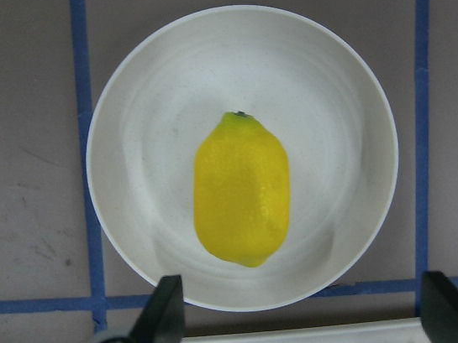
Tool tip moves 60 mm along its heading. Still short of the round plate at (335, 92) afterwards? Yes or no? Yes.
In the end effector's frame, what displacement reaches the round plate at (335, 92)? 32 mm right, then 79 mm up, then 115 mm forward.
